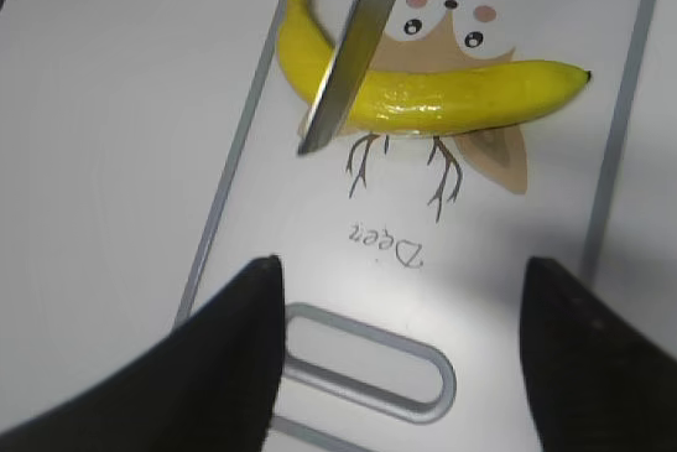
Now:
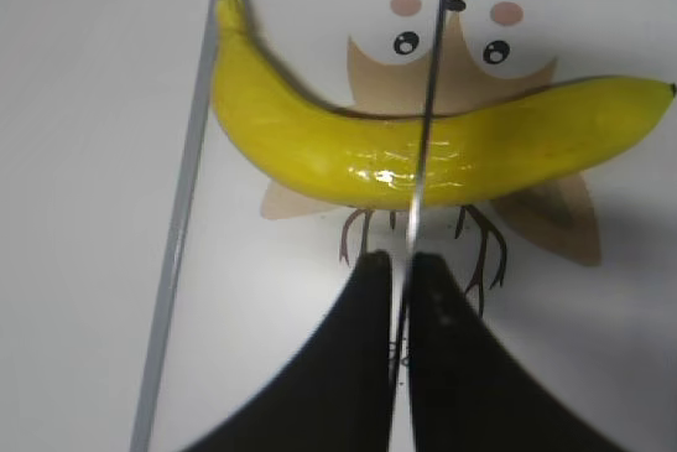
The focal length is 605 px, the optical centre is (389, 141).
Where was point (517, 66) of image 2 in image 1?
[487, 50]
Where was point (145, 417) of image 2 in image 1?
[198, 261]
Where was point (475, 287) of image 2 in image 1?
[436, 200]
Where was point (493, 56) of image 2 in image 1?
[471, 42]
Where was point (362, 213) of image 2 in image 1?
[365, 139]
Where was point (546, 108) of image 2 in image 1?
[493, 73]
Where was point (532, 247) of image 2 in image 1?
[479, 176]
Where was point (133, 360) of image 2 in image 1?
[195, 223]
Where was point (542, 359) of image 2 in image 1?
[475, 254]
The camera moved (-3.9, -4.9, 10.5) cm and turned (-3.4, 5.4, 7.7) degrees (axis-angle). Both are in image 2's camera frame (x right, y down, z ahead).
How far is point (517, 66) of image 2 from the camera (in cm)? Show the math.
Same point in image 1: (487, 50)
Lens distortion: small
Without the rotation = (487, 50) rotated by (3.4, -5.4, -7.7) degrees = (415, 6)
Shift in x = 415 − 517 = -102 px
Pixels from centre = 415 − 389 = 26 px
Depth = (focal length × move right − pixels from centre × move ahead) ÷ shift = (605 × (-3.9) − 26 × 10.5) ÷ (-102) = (-2359.5 − 273) ÷ (-102) = -2632.5 ÷ (-102) = 25.8 cm
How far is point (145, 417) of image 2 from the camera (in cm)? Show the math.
Same point in image 1: (198, 261)
Lens distortion: small
Without the rotation = (198, 261) rotated by (3.4, -5.4, -7.7) degrees = (152, 256)
Shift in y = 256 − 417 = -161 px
Pixels from centre = 256 − 141 = 115 px
Depth = (focal length × move down − pixels from centre × move ahead) ÷ shift = (605 × (-4.9) − 115 × 10.5) ÷ (-161) = (-2964.5 − 1207.5) ÷ (-161) = -4172 ÷ (-161) = 25.9 cm
